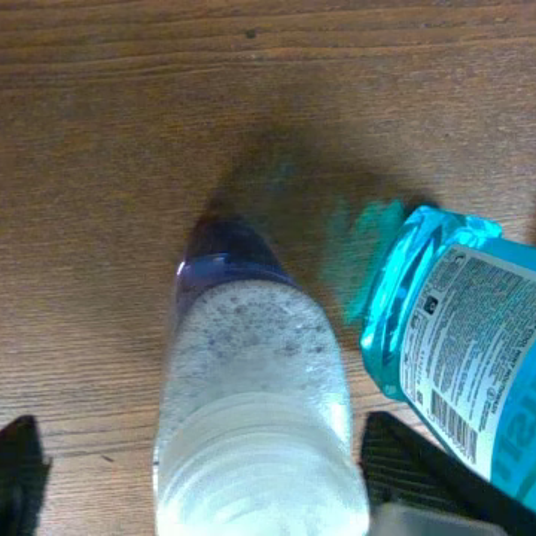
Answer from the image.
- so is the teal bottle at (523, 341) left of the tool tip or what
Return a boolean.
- false
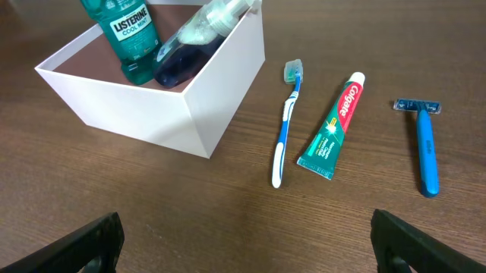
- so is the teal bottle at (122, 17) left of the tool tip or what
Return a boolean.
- true
